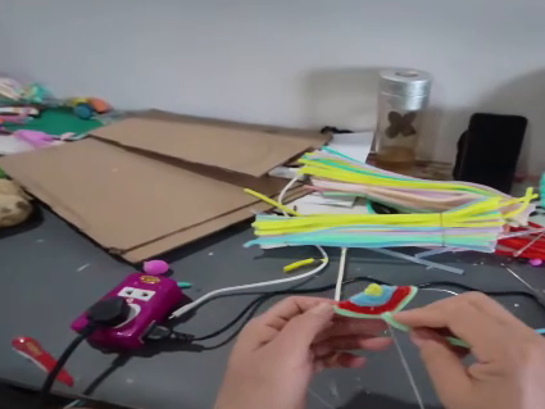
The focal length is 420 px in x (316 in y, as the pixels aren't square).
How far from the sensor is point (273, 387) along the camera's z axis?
0.222 metres

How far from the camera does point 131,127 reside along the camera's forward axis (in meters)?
0.810

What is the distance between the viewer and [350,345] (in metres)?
0.282

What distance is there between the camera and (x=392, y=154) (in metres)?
0.666

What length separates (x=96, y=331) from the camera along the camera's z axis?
403 millimetres

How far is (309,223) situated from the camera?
0.522 m

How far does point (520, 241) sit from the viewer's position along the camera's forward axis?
0.485 metres

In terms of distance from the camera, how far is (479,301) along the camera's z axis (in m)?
0.204

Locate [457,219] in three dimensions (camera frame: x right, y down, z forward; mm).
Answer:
(219, 17, 479)

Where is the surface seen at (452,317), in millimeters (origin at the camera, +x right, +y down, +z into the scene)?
(93, 76, 196)

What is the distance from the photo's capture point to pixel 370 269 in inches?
18.93

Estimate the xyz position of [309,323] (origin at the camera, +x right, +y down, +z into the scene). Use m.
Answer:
(0.022, 0.098, 0.256)
